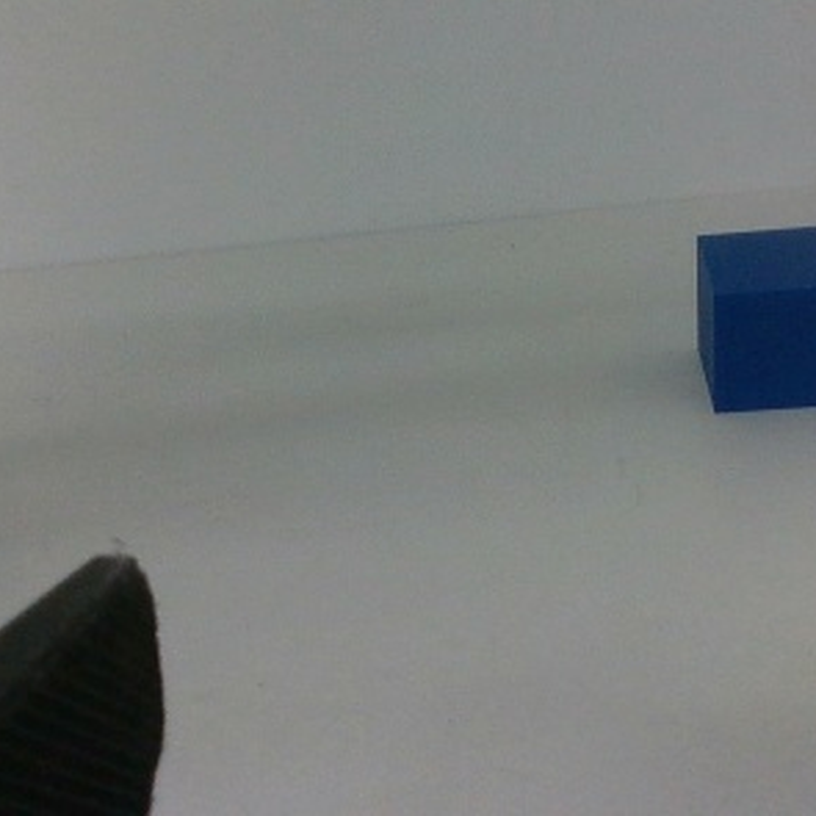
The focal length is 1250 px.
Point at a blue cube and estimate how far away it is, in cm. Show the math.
Position in the image: (778, 319)
Edges: (773, 232), (784, 409)
Apparent size = sqrt((784 - 773)^2 + (409 - 232)^2) = 177 px
Actual size ≈ 6.7 cm
Distance = focal length * actual size / apparent size = 1250 * 6.7 / 177 = 47.3 cm
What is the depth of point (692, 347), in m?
0.515
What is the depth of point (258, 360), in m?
0.542
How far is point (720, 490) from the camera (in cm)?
42.7
